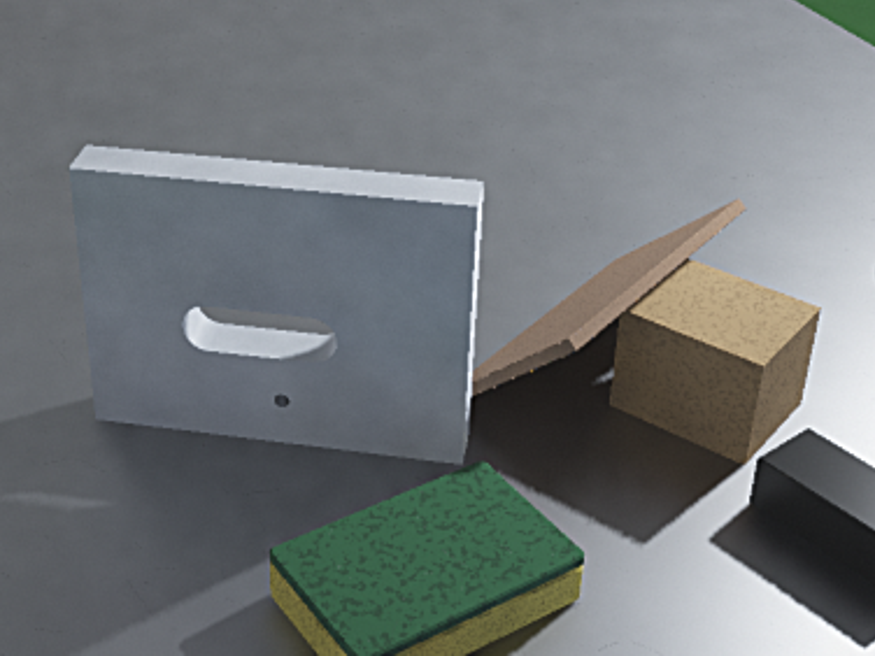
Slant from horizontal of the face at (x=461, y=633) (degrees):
89
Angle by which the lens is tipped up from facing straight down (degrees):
56
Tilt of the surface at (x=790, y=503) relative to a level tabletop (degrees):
90
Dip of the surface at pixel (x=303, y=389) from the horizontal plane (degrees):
90
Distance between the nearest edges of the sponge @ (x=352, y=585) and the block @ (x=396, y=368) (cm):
3
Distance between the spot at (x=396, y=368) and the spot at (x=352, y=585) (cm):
12
